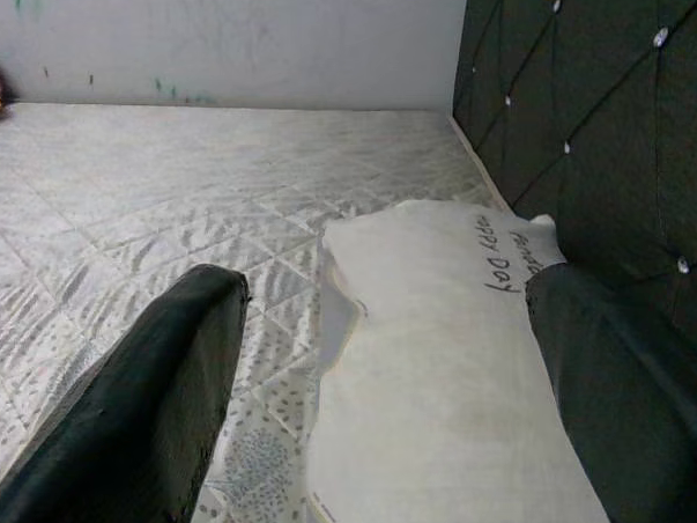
I'd like to know which is nearer the camera: pixel 167,19 or the dark tufted headboard near 584,107. dark tufted headboard near 584,107
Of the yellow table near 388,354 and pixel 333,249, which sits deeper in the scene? Not found.
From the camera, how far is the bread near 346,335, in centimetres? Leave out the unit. Not found.
How much distance separates the camera from the white pillow near 445,384, in centimetres? Leave out the unit. 36.4
Find the distance between the quilted mattress near 157,185 and the camera. Report lengths in centimetres. Leave out the unit. 95.0
